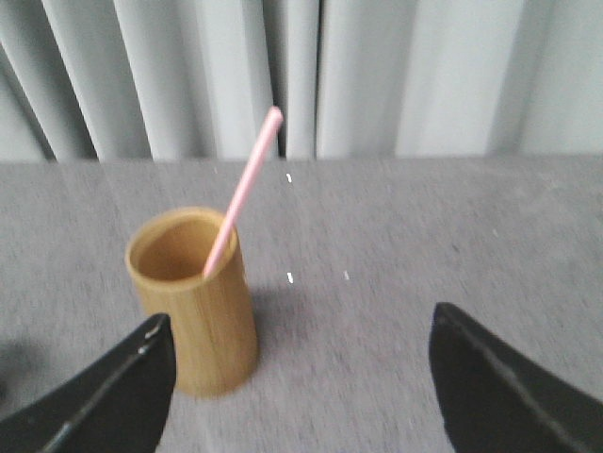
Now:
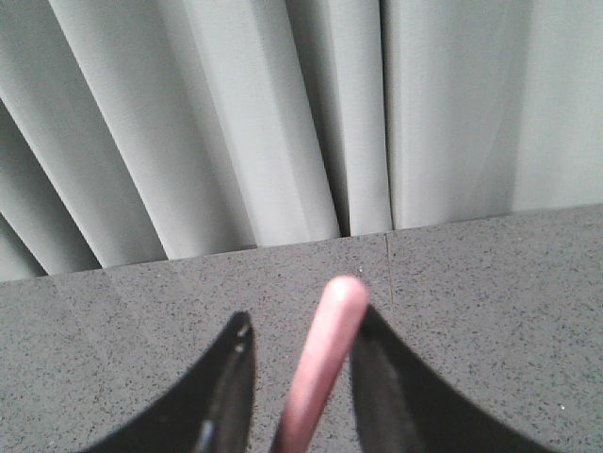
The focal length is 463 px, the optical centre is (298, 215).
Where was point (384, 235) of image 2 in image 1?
[308, 162]
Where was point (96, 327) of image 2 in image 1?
[100, 191]
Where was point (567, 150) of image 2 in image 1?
[433, 123]
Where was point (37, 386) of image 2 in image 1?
[60, 220]
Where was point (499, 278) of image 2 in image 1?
[372, 192]
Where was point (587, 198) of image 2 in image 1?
[441, 157]
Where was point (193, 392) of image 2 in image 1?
on the gripper
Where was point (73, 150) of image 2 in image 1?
[95, 63]
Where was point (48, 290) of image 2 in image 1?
[58, 165]
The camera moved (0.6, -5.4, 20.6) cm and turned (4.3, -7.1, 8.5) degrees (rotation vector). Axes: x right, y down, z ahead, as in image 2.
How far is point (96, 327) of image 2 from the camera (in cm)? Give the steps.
Same point in image 1: (100, 191)
Lens distortion: small
With the camera's turn undone = (100, 191) rotated by (-4.3, 7.1, -8.5) degrees = (166, 250)
Parallax in y = 250 - 327 = -77 px
Pixels from centre = 250 - 215 = 35 px
Depth = (focal length * move down - pixels from centre * move ahead) / parallax = (463 * (-5.4) - 35 * 20.6) / (-77) = (-2500.2 - 721) / (-77) = -3221.2 / (-77) = 41.8 cm
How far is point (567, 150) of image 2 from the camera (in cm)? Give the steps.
Same point in image 1: (433, 123)
Lens distortion: small
With the camera's turn undone = (433, 123) rotated by (-4.3, 7.1, -8.5) degrees = (482, 132)
Parallax in x = 482 - 567 = -85 px
Pixels from centre = 482 - 298 = 184 px
Depth = (focal length * move right - pixels from centre * move ahead) / parallax = (463 * 0.6 - 184 * 20.6) / (-85) = (277.8 - 3790.4) / (-85) = -3512.6 / (-85) = 41.3 cm
